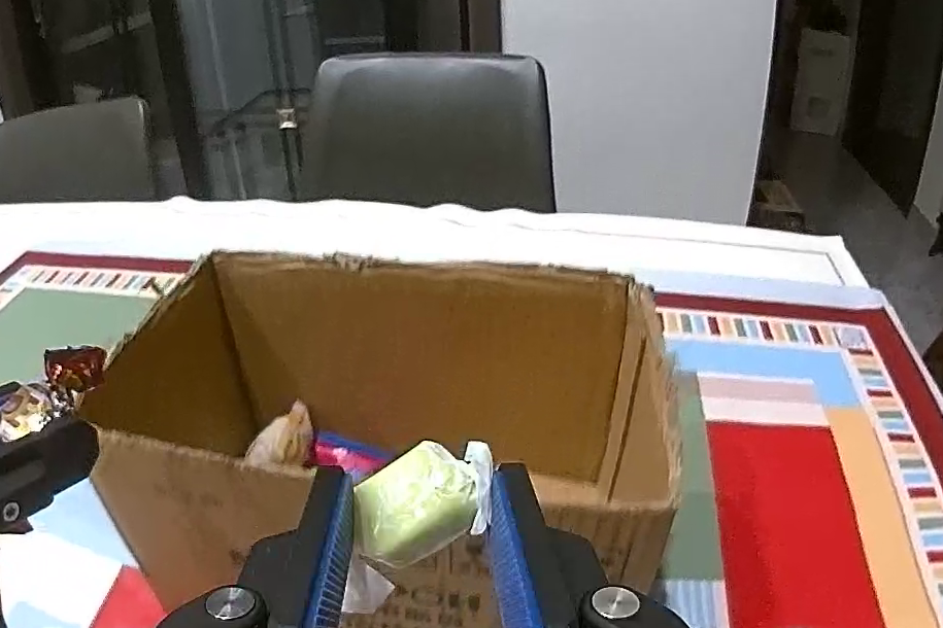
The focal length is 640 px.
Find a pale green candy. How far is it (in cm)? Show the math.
Position in the image: (418, 501)
Edge pixels: (386, 466), (440, 549)
Size in the image = √((440 - 386)² + (549 - 466)²) = 99 px
True size ≈ 2.0 cm
Distance = focal length × true size / size in the image = 640 × 2.0 / 99 = 12.9 cm
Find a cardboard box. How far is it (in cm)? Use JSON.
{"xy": [550, 367], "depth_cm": 32.9}
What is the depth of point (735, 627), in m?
0.279
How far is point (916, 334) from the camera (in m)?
1.531
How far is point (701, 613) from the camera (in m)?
0.289
